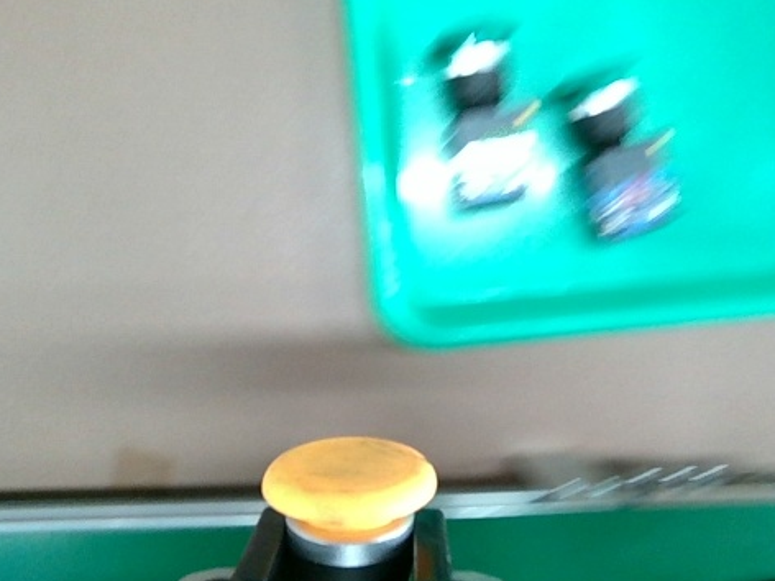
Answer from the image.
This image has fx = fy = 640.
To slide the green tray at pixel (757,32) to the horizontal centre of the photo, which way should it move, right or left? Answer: left
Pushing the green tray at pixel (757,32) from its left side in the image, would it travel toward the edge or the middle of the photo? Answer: the edge
